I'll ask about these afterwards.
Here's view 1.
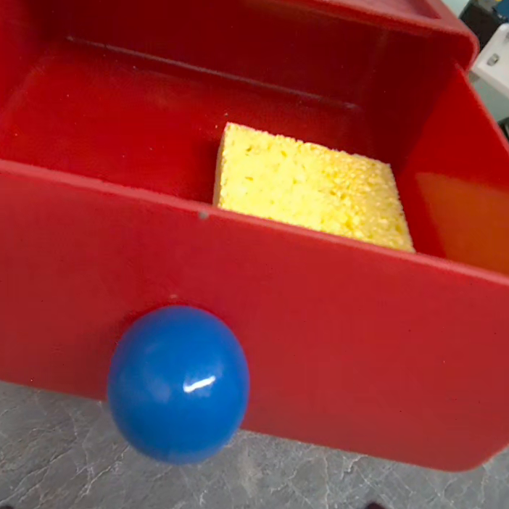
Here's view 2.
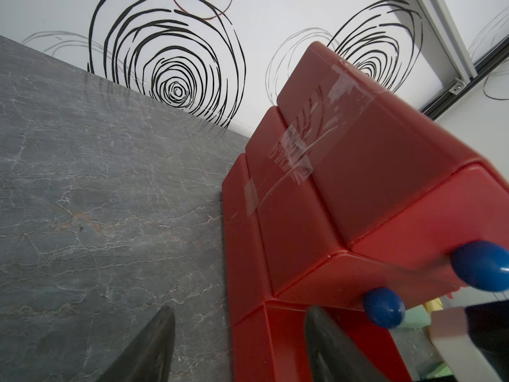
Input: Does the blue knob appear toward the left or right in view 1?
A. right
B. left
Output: B
